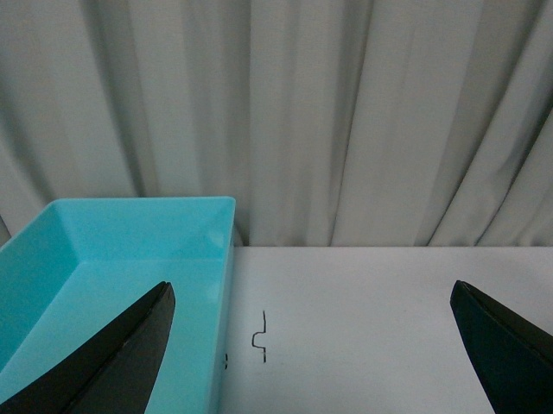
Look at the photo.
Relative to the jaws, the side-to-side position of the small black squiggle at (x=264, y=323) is 2 centimetres to the left.
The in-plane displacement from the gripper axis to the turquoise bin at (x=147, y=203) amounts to 18 centimetres to the left and 15 centimetres down.
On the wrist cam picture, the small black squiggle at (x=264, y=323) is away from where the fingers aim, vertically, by 25 centimetres down.
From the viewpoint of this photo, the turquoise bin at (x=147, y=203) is 45 centimetres away.
